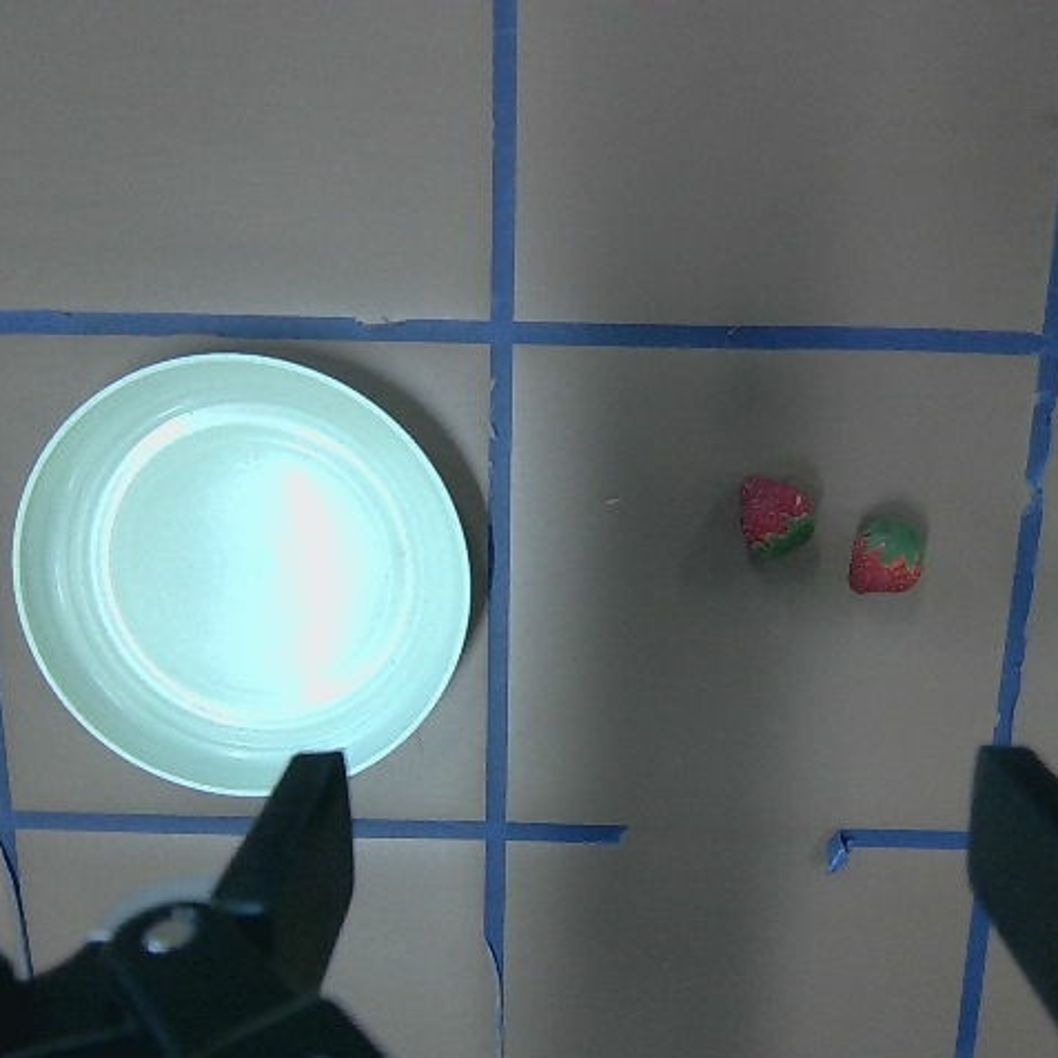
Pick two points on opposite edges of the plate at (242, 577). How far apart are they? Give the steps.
True size: about 19.9 cm
Edges: (23, 624), (459, 518)
Size in the image = sqrt((459 - 23)^2 + (624 - 518)^2) = 449 px
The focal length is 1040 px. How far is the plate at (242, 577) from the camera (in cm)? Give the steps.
Distance = focal length * true size / size in the image = 1040 * 19.9 / 449 = 46.1 cm
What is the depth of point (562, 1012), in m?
0.520
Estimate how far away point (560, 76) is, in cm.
42.5
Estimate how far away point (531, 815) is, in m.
0.496
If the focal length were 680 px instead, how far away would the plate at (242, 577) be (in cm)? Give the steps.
Distance = focal length * true size / size in the image = 680 * 19.9 / 449 = 30.1 cm
